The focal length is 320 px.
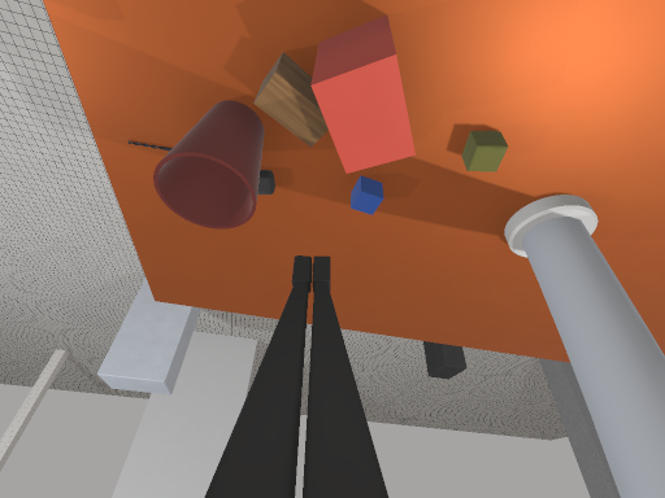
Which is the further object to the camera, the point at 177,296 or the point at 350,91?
the point at 177,296

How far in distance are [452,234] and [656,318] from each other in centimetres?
44.2

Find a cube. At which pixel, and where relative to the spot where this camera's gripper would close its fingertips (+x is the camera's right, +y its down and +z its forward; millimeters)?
(366, 195), offset (44, -61, 172)

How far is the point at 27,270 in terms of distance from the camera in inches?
71.14

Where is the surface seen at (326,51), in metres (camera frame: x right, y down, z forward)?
(-0.004, -0.140, 0.225)

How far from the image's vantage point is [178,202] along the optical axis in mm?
258

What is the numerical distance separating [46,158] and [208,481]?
1822 mm

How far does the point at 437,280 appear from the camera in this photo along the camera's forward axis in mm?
482

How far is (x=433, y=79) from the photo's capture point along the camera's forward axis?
26.2cm

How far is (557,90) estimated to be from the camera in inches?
10.38

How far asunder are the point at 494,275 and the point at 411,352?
2.18m

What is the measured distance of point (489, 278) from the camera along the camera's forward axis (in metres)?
0.47

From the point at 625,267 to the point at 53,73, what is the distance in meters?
1.46

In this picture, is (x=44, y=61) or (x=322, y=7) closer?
(x=322, y=7)

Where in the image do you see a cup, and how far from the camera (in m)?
(209,180), 0.288 m

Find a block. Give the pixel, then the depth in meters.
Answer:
(292, 100), 0.241 meters

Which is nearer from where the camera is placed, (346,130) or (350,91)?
(350,91)

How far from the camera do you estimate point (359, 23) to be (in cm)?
23.4

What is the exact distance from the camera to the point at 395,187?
0.35 m

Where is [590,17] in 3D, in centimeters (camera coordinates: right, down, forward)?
(18.2, -16.3, 22.5)
